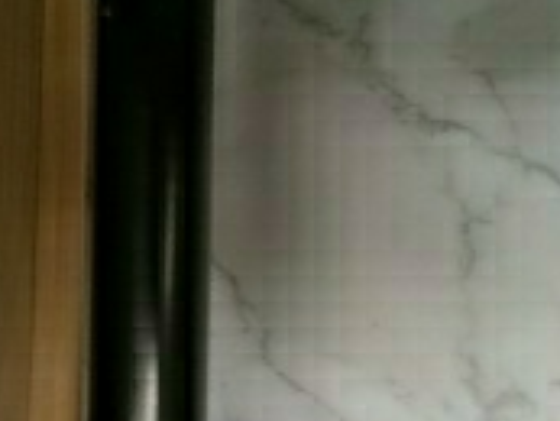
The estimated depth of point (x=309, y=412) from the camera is 25.5 centimetres.
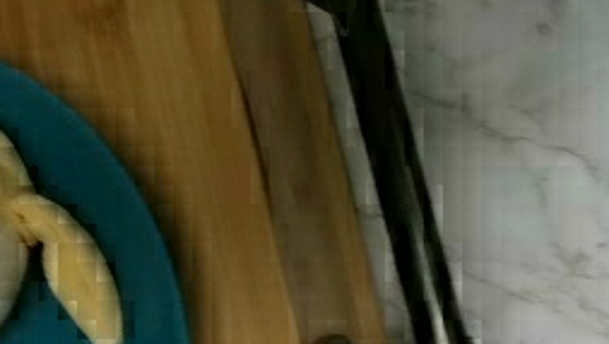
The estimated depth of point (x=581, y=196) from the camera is 36.3 centimetres.
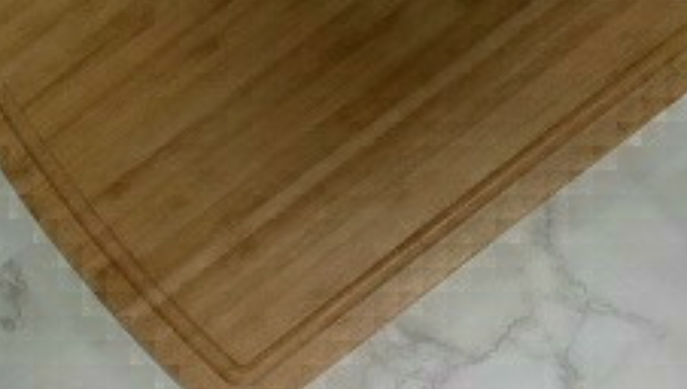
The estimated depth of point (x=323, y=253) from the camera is 43.5 centimetres.
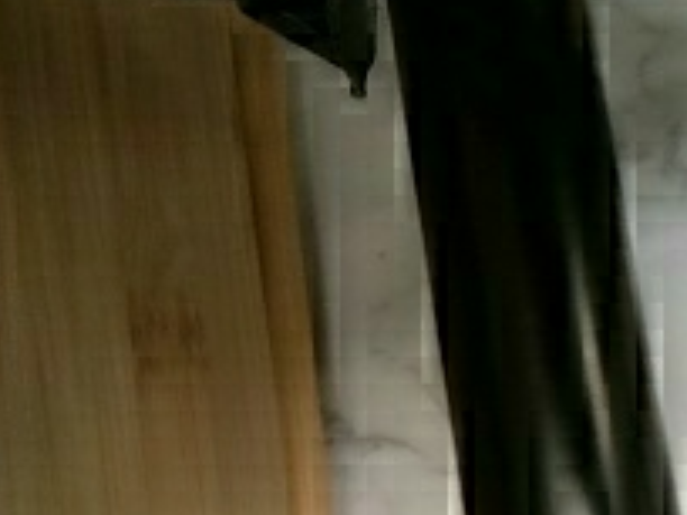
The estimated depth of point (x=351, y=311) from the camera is 20.1 centimetres.
